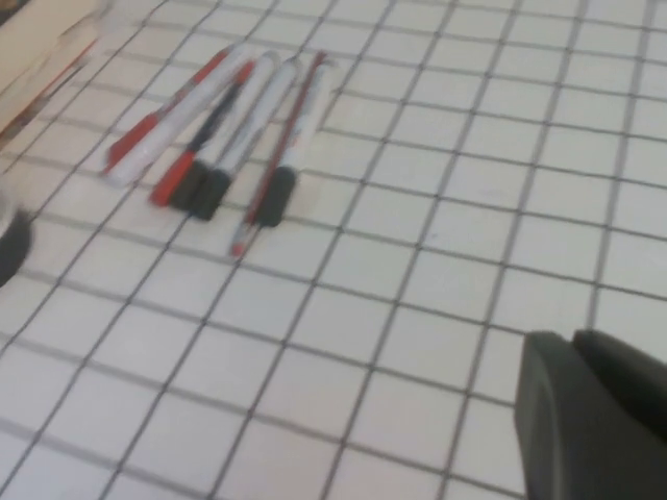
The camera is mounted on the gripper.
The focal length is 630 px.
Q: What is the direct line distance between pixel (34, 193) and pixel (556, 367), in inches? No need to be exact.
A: 16 in
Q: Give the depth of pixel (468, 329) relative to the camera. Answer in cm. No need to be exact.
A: 32 cm
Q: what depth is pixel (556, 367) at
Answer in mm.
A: 97 mm
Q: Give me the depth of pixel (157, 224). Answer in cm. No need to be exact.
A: 39 cm
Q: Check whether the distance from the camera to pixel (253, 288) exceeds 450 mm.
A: no
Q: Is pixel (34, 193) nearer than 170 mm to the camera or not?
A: no
